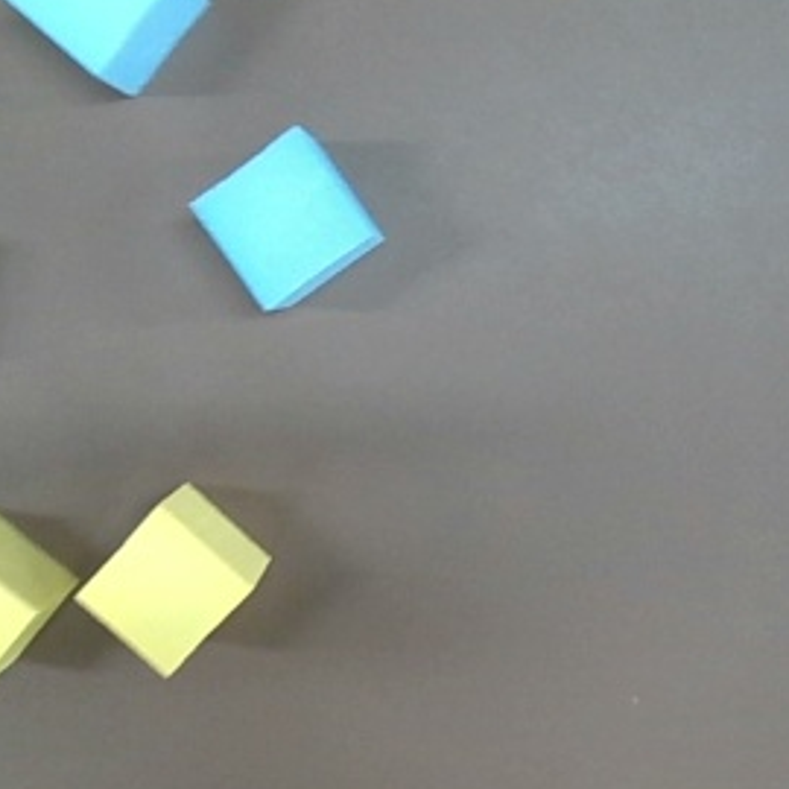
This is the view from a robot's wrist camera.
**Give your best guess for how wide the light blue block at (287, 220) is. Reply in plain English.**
Just about 6.4 cm.

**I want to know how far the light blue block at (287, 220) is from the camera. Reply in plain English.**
Maybe 51.3 cm.

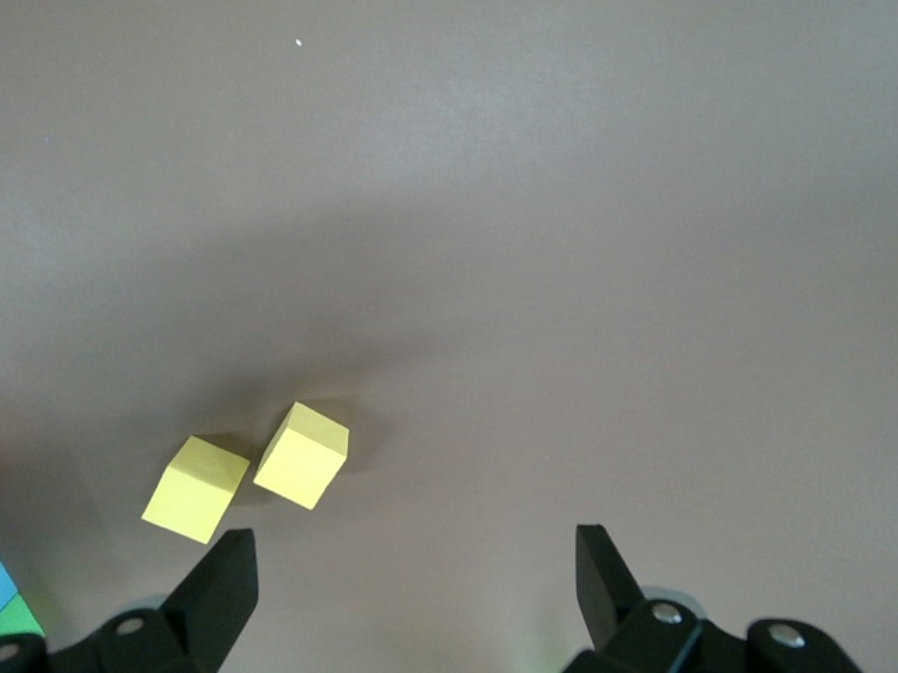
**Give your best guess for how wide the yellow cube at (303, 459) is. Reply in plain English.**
Just about 6.4 cm.

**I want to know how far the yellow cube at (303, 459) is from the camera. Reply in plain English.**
Maybe 48.2 cm.

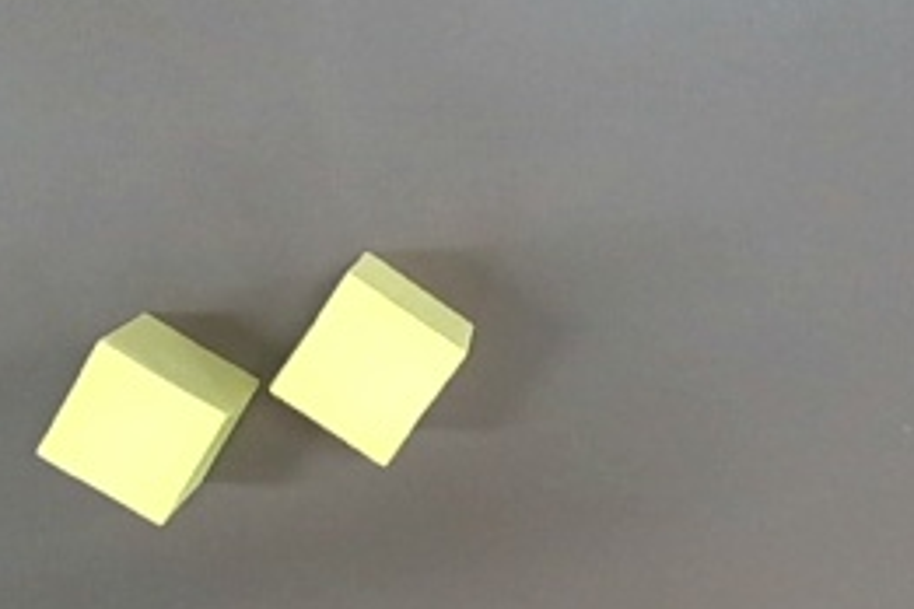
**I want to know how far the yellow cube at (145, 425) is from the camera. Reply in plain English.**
Maybe 57.7 cm.

